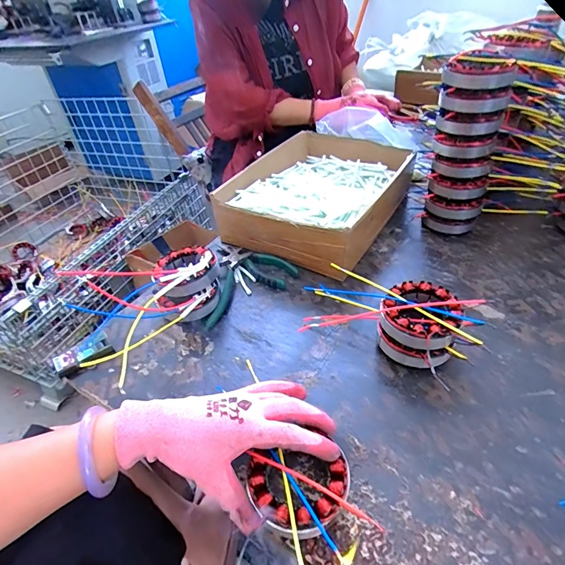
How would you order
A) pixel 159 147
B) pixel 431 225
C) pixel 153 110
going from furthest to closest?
1. pixel 159 147
2. pixel 153 110
3. pixel 431 225

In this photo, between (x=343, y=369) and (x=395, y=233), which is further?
(x=395, y=233)

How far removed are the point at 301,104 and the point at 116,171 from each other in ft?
3.11

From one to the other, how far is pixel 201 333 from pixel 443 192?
422 millimetres

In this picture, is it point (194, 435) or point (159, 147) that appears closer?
point (194, 435)

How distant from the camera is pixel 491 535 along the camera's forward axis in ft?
0.98

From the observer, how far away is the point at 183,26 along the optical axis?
67.60 inches

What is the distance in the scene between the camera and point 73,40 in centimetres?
137.2

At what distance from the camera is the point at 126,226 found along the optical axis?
1200 millimetres

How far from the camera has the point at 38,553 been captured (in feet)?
0.95

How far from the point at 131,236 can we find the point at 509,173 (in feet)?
3.46

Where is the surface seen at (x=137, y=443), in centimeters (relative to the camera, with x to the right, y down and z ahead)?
(-11.2, 12.4, 28.8)

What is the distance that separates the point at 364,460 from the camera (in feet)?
1.16

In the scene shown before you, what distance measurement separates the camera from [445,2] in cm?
154.5

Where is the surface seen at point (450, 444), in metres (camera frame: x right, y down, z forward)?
(0.161, 0.156, 0.358)

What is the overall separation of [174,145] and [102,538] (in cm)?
119.9

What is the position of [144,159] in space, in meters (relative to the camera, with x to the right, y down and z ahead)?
(-0.523, -0.463, 1.406)

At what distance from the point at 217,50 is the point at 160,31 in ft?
3.04

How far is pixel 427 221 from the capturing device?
62.4 cm

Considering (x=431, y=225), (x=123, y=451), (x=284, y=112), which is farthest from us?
(x=284, y=112)

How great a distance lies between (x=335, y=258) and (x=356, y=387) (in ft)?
0.61

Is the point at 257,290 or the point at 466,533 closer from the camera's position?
the point at 466,533

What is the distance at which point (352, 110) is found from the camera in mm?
726
